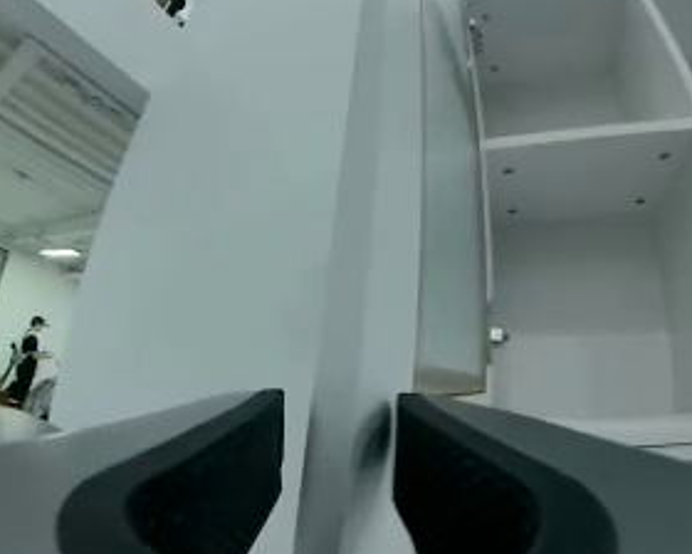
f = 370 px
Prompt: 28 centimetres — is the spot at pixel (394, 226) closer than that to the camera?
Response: yes

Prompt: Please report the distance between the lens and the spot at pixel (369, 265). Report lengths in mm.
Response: 110 millimetres from the camera.

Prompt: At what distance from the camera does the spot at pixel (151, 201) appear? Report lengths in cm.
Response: 111.0 centimetres or so.

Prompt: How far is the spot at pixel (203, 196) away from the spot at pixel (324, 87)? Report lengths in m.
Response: approx 0.449 metres

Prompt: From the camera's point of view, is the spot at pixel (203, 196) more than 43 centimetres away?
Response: yes

